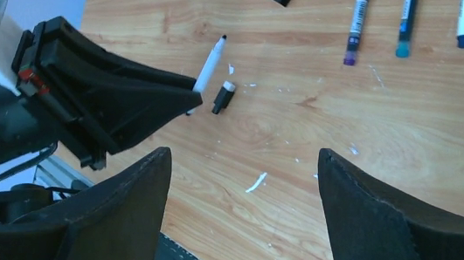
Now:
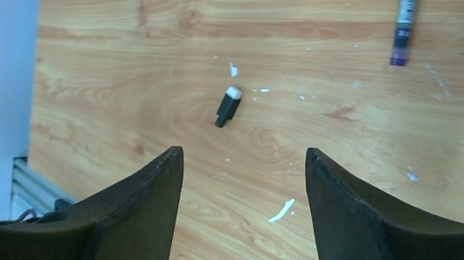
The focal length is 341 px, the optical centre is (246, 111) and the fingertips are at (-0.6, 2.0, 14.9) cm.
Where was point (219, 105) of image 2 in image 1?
[216, 96]
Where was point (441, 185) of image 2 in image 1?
[374, 157]
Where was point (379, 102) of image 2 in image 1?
[335, 93]
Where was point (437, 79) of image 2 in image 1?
[376, 76]
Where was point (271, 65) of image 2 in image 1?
[259, 65]
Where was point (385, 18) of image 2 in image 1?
[344, 30]
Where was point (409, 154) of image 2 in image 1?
[353, 133]
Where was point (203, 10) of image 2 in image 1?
[212, 22]
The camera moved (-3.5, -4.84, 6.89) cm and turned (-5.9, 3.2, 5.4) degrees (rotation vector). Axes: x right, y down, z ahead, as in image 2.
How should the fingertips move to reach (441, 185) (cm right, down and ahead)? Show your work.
Match in image 1: (374, 157)
Lens distortion: small
Corrected for the turn = (374, 157) rotated by (5.9, -3.2, -5.4) degrees = (354, 110)
Disparity in x = 354 − 441 = -87 px
Pixels from centre = 354 − 246 = 108 px
Depth = (focal length × move right − pixels from centre × move ahead) ÷ disparity = (341 × (-3.5) − 108 × 6.89) ÷ (-87) = (-1193.5 − 744.12) ÷ (-87) = -1937.62 ÷ (-87) = 22.3 cm
Right of the camera ≈ 13.0 cm
Down from the camera ≈ 4.9 cm
Offset = (right, down, depth) − fingertips = (13.0, 4.9, 22.3) − (-0.6, 2.0, 14.9) = (13.6, 2.9, 7.4) cm
Between the fingers? no
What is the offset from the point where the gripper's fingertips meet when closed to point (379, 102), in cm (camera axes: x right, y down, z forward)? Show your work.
Match in image 1: (335, 93)
Lens distortion: small
Corrected for the turn = (335, 93) rotated by (5.9, -3.2, -5.4) degrees = (312, 51)
Disparity in x = 312 − 379 = -67 px
Pixels from centre = 312 − 246 = 66 px
Depth = (focal length × move right − pixels from centre × move ahead) ÷ disparity = (341 × (-3.5) − 66 × 6.89) ÷ (-67) = (-1193.5 − 454.74) ÷ (-67) = -1648.24 ÷ (-67) = 24.6 cm
Right of the camera = (x − centre x) × depth ÷ focal length = (379 − 246) × 24.6 ÷ 341 = 9.6 cm
Down from the camera = (y − centre y) × depth ÷ focal length = (102 − 111) × 24.6 ÷ 341 = -0.6 cm
Offset = (right, down, depth) − fingertips = (9.6, -0.6, 24.6) − (-0.6, 2.0, 14.9) = (10.2, -2.6, 9.7) cm
Between the fingers? no
